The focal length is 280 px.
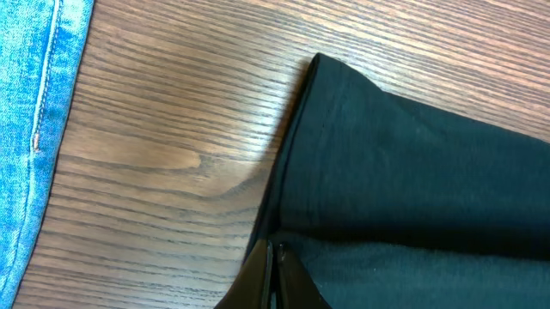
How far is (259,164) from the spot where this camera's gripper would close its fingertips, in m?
0.077

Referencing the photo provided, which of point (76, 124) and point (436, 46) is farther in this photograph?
point (436, 46)

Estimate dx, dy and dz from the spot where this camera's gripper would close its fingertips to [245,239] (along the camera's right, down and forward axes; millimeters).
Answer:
(-17, 17, 74)

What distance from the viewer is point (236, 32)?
6.20 inches

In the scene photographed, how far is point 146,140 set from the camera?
157 mm

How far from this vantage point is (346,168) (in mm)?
167

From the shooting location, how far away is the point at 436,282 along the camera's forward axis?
7.18 inches

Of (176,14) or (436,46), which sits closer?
(176,14)

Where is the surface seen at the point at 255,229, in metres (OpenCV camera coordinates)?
(-0.012, 0.045, 0.169)

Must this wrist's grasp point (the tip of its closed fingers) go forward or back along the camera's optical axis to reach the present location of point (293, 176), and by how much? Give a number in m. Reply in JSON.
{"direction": "forward", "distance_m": 0.070}

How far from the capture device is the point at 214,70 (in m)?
0.158

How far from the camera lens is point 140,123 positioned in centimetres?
15.6

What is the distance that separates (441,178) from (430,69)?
0.069m

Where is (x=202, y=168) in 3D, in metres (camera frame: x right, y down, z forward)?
(-0.043, 0.008, 0.162)

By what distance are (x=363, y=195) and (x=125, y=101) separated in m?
0.148

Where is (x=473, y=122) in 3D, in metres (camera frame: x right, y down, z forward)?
(0.127, -0.021, 0.177)

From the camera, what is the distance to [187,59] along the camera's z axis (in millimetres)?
156

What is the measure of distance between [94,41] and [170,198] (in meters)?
0.095

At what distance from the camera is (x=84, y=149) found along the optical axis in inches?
6.03

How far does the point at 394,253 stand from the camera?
0.177m

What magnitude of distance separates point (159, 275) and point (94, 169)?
7.2 cm

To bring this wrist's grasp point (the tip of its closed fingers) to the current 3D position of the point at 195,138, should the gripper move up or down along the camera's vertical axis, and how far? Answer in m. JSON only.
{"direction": "up", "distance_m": 0.043}

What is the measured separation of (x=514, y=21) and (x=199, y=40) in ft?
0.651

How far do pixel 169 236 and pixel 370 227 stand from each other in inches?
4.80
